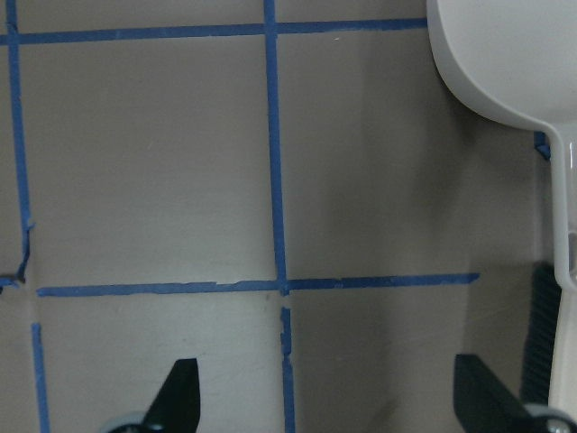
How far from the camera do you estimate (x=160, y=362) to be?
0.400 metres

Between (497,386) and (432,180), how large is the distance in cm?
28.8

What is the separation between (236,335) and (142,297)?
0.096 meters

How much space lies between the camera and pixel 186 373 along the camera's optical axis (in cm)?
13.3

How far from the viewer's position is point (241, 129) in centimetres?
38.9

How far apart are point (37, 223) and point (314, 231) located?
262 millimetres

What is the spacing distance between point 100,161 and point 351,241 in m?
0.247

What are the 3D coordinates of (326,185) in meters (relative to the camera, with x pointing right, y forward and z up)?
(0.033, 0.390, 0.031)

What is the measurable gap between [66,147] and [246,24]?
0.668 feet

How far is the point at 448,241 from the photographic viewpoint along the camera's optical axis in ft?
1.281

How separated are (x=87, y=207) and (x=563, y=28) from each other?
1.544ft

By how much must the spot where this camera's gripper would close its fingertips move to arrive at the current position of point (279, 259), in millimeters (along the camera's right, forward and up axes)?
(-23, 233, 19)

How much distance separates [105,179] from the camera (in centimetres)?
39.3

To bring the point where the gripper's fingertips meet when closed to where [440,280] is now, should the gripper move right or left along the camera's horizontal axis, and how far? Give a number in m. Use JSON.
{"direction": "right", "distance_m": 0.128}

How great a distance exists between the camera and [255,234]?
1.289 ft

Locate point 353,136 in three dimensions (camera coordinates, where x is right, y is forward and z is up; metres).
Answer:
(0.058, 0.387, 0.075)

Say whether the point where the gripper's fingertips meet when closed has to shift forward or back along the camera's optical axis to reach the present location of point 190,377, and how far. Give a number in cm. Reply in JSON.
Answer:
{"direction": "back", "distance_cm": 2.7}

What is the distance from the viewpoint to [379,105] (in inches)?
15.17

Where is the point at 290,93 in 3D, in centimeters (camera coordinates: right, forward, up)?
(0.0, 38.6, 11.5)

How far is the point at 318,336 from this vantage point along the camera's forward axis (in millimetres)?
397

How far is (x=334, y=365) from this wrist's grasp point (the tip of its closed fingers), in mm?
253

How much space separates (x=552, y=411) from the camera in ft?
1.129
